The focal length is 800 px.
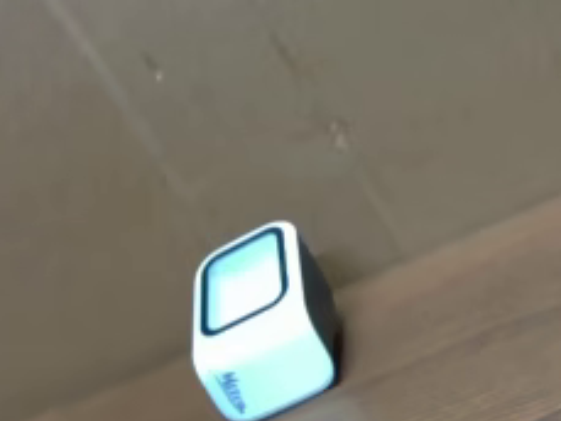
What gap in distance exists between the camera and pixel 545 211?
595mm

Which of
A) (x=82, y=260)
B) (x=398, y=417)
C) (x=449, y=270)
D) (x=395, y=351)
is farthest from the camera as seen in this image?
(x=82, y=260)

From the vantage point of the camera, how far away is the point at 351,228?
668 millimetres

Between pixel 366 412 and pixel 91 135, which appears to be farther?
pixel 91 135

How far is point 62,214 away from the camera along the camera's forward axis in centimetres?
73.3

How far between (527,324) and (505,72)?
208 mm

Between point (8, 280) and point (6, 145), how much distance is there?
5.37 inches

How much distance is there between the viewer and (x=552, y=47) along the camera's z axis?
56.7cm

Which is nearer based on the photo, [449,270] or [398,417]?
[398,417]

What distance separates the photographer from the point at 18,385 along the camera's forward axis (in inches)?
32.87

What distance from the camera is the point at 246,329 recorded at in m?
0.541

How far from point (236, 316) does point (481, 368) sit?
0.594ft

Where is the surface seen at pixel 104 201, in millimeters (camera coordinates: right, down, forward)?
(-149, -5, 718)

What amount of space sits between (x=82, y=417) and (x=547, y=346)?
47.9 centimetres

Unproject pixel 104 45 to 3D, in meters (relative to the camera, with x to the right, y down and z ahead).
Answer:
(-0.133, -0.127, 0.656)

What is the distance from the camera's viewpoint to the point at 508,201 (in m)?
0.624

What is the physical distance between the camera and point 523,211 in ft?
2.021

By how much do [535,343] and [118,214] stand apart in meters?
0.403

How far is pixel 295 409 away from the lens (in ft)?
1.766

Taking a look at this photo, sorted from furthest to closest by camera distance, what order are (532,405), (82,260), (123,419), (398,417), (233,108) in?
(82,260) > (123,419) > (233,108) > (398,417) > (532,405)

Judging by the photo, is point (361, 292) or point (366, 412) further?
point (361, 292)

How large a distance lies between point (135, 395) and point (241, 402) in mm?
217

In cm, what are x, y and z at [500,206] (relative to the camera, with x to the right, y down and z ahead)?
(17.9, -0.3, 62.7)
